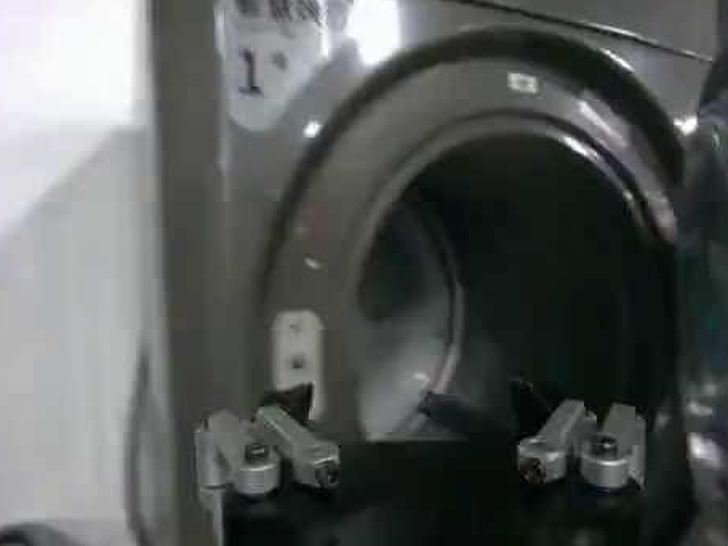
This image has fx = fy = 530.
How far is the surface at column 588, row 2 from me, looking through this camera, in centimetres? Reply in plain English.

It's 51.5 centimetres away.

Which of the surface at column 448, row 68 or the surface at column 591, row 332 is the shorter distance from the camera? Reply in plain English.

The surface at column 448, row 68 is closer to the camera.

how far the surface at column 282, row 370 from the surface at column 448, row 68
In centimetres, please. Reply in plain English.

Around 29.1 centimetres.

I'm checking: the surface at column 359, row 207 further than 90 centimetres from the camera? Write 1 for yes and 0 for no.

0

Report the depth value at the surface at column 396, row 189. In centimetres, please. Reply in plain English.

44.9 centimetres, roughly.

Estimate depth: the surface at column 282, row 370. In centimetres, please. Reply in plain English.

Around 40.5 centimetres.

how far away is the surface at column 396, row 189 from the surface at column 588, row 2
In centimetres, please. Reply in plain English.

It's about 28.9 centimetres.

